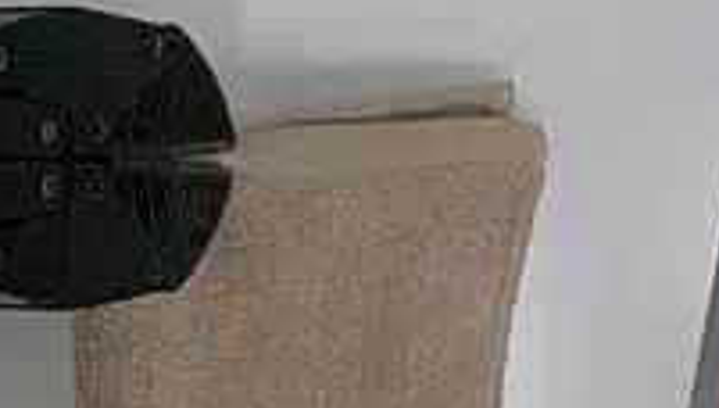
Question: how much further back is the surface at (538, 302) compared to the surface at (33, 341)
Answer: 0.097 m.

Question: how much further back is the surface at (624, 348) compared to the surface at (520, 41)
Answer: 0.094 m.

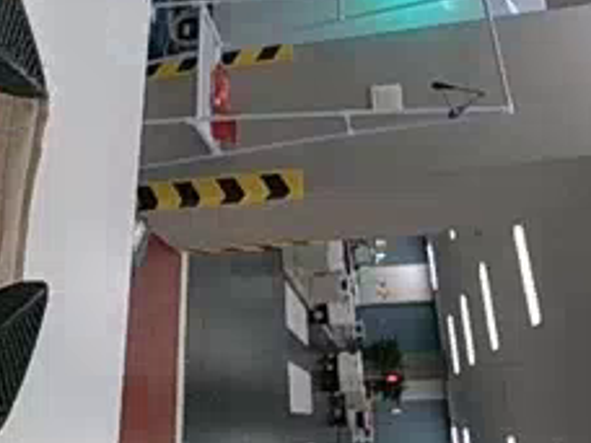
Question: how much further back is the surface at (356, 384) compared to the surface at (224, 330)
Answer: 6.831 m.

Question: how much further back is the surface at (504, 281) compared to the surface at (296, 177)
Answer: 5.390 m.

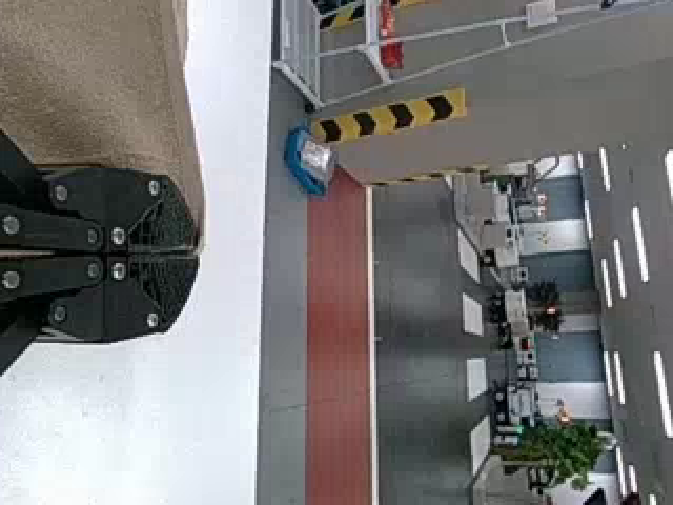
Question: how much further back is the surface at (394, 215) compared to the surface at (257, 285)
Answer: 3.411 m.

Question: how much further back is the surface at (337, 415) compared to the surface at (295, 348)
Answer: 0.356 m.

